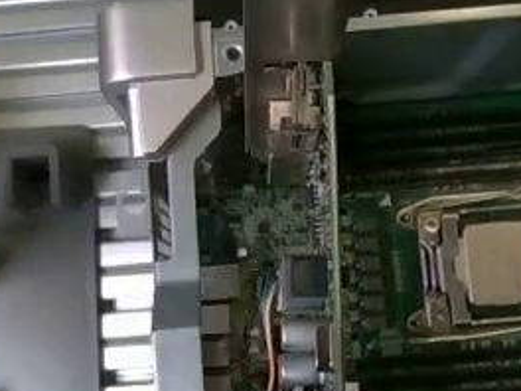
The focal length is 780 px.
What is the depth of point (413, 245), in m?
0.41
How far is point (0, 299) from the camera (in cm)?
43.4
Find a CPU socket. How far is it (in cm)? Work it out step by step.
Location: (500, 269)
Edge pixels: (492, 194), (504, 333)
Size in pixels = √((504 - 492)² + (333 - 194)²) = 140 px
Real size ≈ 7.3 cm
Depth = focal length · real size / size in pixels = 780 · 7.3 / 140 = 40.7 cm
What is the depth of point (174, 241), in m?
0.28
